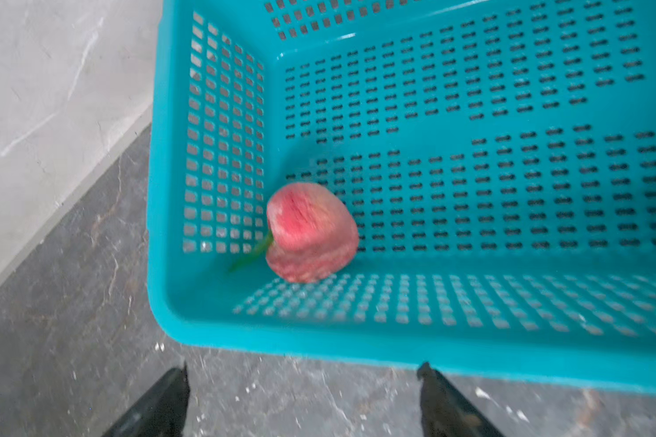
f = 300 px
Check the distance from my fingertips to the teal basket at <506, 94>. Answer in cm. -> 23.1 cm from the fingertips.
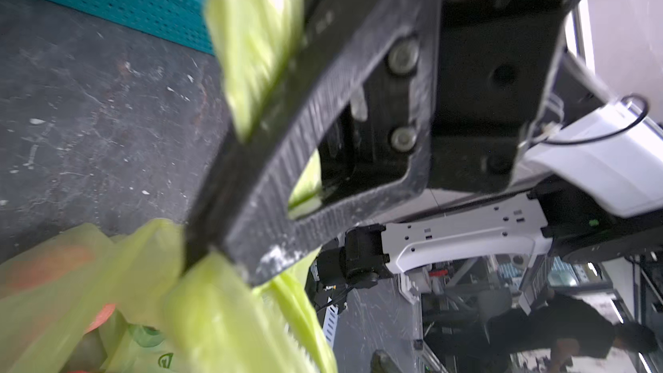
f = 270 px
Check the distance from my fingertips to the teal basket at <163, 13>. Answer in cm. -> 40.5 cm from the fingertips.
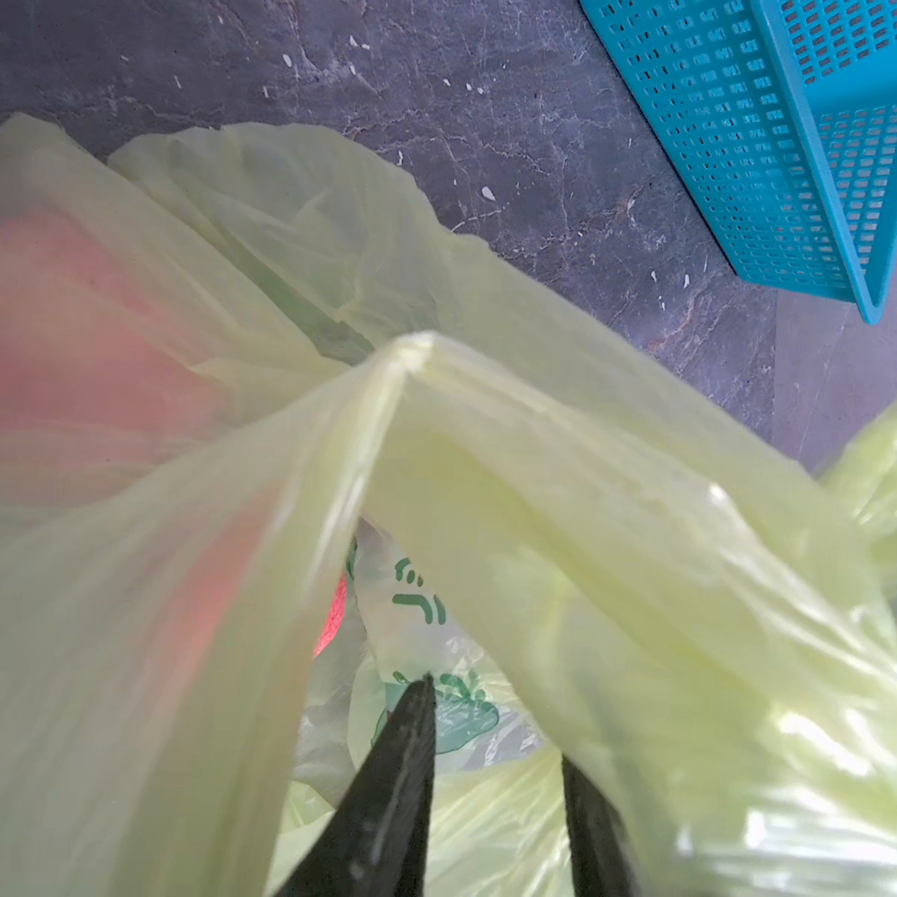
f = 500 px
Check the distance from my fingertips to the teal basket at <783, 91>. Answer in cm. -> 31.9 cm from the fingertips.
